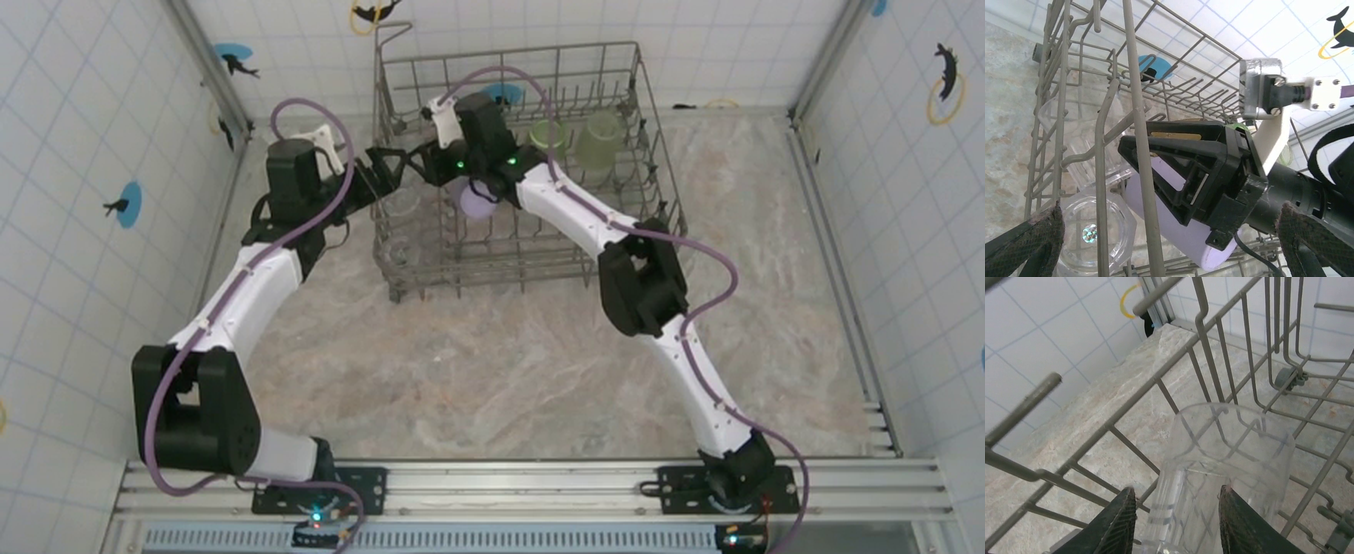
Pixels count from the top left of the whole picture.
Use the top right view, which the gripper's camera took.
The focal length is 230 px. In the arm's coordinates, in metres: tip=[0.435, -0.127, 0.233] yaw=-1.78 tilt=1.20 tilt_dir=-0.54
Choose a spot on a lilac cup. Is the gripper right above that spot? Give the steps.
Lilac cup: pixel (1176, 231)
Going straight down, the gripper lands at: (1036, 263)
Error right in the picture ≈ 0.090 m
Error up in the picture ≈ 0.025 m
Picture right, in the arm's axes = (cos(yaw), sin(yaw)) = (cos(-1.78), sin(-1.78)) = (-0.208, -0.978)
Picture up, in the arm's axes = (-sin(yaw), cos(yaw)) = (0.978, -0.208)
Move = error right * picture right + error up * picture up = 0.090 * (-0.208, -0.978) + 0.025 * (0.978, -0.208) = (0.006, -0.093) m
Target = tip + move = (0.435, -0.127) + (0.006, -0.093) = (0.441, -0.220) m
Distance to move = sqrt(0.006^2 + (-0.093)^2) = 0.093 m
Lined up (within 0.02 m)? 0.093 >= 0.02, so no
